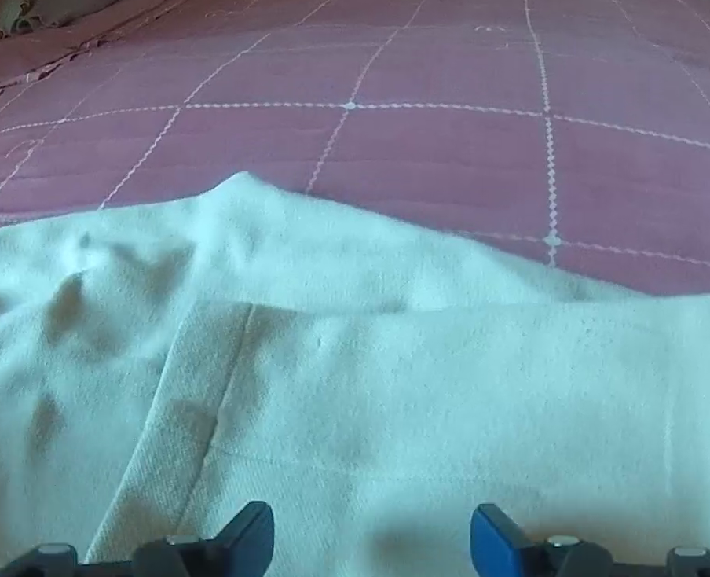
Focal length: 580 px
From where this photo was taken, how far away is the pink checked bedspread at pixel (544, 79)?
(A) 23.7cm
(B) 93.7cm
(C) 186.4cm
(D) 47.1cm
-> (D)
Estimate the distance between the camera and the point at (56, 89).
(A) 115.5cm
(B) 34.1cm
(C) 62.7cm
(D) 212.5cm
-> (C)
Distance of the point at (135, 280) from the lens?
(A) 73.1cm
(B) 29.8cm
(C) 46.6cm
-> (B)
